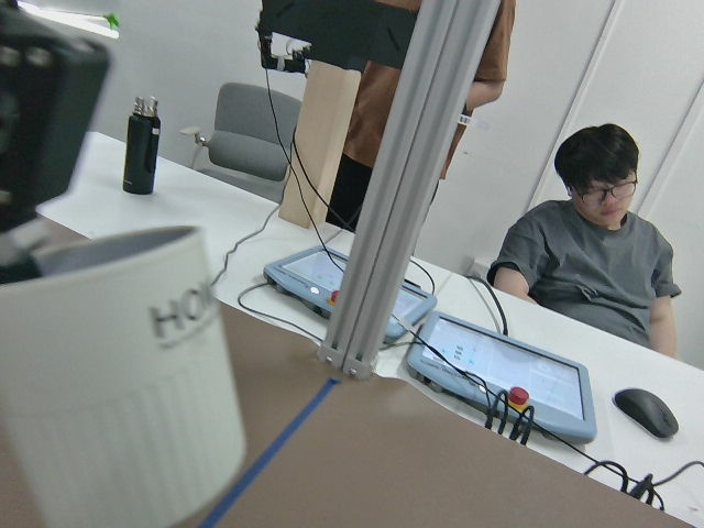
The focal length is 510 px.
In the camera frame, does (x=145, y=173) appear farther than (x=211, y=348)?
Yes

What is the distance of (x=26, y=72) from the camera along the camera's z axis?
142 millimetres

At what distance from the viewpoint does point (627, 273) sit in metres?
1.42

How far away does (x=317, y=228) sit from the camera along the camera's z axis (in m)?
1.31

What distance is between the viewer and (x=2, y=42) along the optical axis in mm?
141

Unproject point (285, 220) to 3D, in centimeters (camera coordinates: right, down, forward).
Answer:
(-17.6, -10.8, 131.5)

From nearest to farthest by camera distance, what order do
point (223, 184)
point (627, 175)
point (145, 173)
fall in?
1. point (145, 173)
2. point (627, 175)
3. point (223, 184)

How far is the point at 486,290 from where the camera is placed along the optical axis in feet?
4.02

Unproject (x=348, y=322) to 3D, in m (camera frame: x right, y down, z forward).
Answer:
(-0.006, 0.069, 0.581)

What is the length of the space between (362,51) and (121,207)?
63.5cm

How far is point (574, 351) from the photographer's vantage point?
3.429 ft

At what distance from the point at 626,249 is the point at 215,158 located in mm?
1888

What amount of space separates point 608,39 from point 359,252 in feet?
6.57

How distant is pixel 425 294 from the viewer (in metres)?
1.03

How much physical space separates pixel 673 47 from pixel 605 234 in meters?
1.07

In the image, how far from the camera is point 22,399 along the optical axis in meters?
0.15

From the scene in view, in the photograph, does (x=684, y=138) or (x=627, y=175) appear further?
(x=684, y=138)

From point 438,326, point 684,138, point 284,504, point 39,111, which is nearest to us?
point 39,111

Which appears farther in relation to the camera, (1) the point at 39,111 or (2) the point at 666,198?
(2) the point at 666,198

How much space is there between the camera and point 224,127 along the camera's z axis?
8.388ft

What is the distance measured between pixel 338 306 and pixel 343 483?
19.2 cm

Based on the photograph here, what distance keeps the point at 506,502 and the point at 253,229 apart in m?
0.88

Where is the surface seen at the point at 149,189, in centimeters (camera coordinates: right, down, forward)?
(-49.5, -17.6, 123.3)
